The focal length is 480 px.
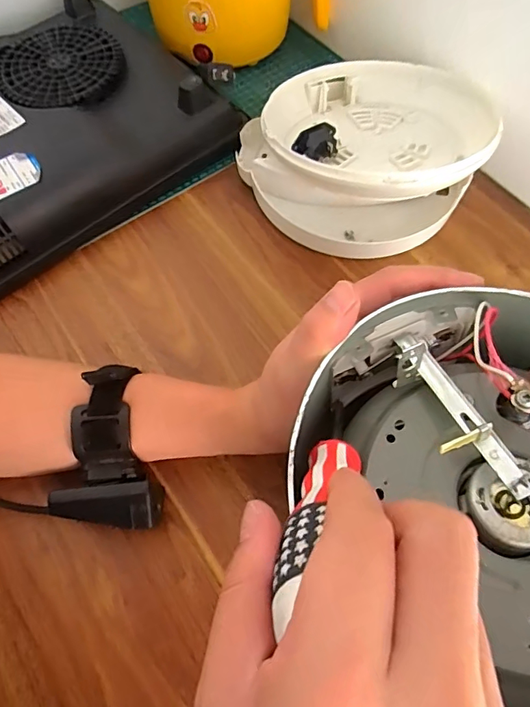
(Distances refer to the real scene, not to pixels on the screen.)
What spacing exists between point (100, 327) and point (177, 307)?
0.067 m

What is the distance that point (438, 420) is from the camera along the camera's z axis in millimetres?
237

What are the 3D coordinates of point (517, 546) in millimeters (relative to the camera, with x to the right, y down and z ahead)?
(110, 84, 206)

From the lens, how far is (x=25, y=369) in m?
0.315

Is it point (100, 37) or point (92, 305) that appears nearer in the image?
point (92, 305)

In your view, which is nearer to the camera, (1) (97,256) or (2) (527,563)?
(2) (527,563)

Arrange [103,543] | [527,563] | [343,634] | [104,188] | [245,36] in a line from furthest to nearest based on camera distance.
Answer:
1. [245,36]
2. [104,188]
3. [103,543]
4. [527,563]
5. [343,634]

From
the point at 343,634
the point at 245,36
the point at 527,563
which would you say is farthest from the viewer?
the point at 245,36

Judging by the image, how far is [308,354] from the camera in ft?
0.793

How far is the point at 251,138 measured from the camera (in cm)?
48.0

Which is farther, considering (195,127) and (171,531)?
(195,127)

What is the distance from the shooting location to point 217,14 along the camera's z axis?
1.602 feet

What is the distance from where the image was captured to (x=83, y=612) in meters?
0.316

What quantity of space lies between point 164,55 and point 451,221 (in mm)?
347

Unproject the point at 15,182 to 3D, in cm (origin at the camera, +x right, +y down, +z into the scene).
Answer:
(-21.4, -14.7, 40.9)

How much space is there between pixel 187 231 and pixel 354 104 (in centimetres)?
22.5

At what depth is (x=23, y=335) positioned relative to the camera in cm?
40.9

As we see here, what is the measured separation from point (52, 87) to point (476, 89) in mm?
412

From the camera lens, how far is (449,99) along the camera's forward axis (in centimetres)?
46.5

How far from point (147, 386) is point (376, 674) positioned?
9.26 inches

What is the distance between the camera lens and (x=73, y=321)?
413 mm

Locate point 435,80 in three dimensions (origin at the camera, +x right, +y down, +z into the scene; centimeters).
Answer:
(16.9, -27.0, 47.2)

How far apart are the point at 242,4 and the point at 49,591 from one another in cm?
55.3
